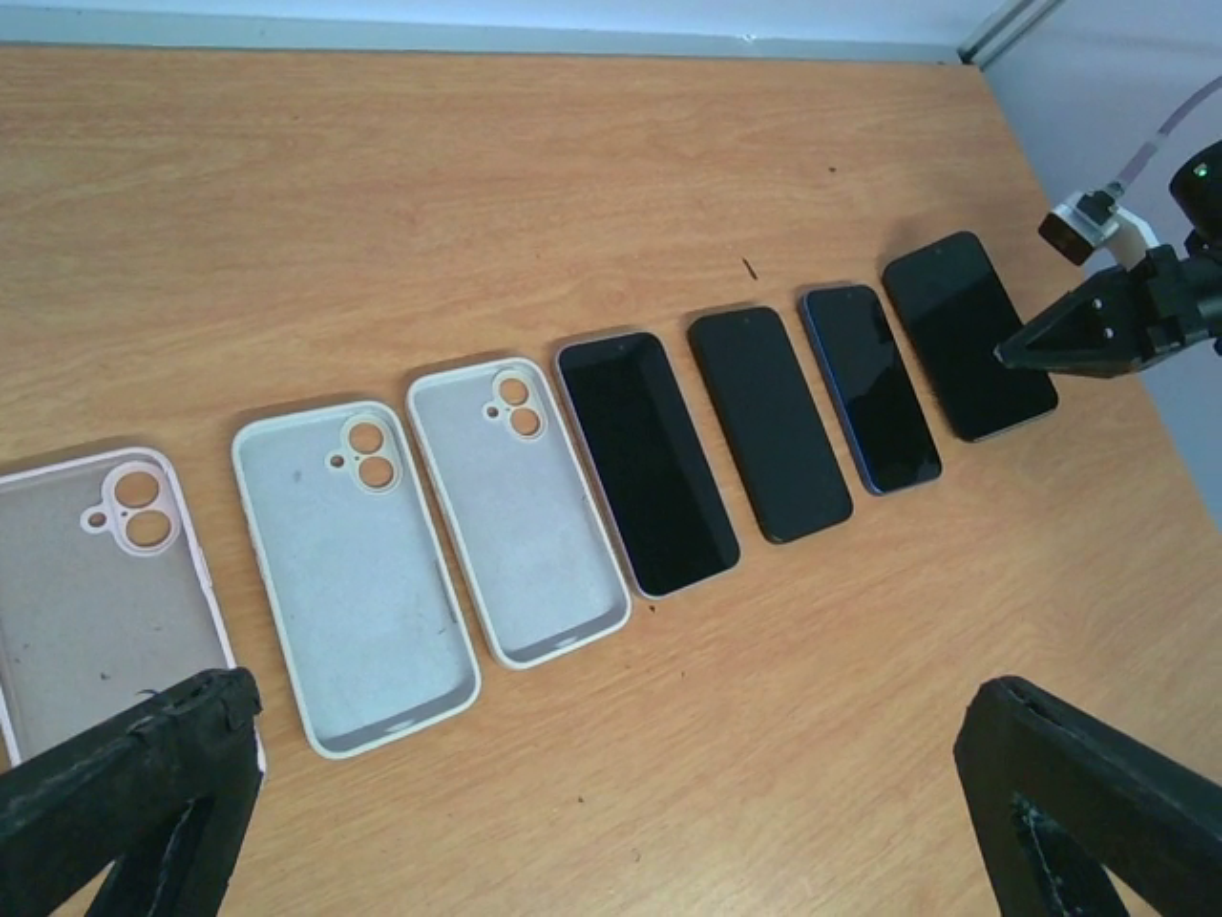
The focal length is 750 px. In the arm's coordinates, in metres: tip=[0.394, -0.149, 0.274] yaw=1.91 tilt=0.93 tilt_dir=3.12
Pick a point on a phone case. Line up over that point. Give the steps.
Phone case: pixel (548, 591)
Going straight down, the gripper lands at: (351, 743)
Offset right in the image ≈ 0.085 m
Offset up in the image ≈ 0.073 m
Image right, in the arm's axes = (cos(yaw), sin(yaw)) = (cos(1.91), sin(1.91)) = (-0.333, 0.943)
Image up, in the arm's axes = (-sin(yaw), cos(yaw)) = (-0.943, -0.333)
Move = offset right · image right + offset up · image up = 0.085 · (-0.333, 0.943) + 0.073 · (-0.943, -0.333) = (-0.097, 0.056) m
Goal = tip + move = (0.394, -0.149) + (-0.097, 0.056) = (0.297, -0.093) m
Length of the move = √((-0.097)² + 0.056²) = 0.112 m
Lined up before moving (within 0.02 m)? 0.112 ≥ 0.02, so no
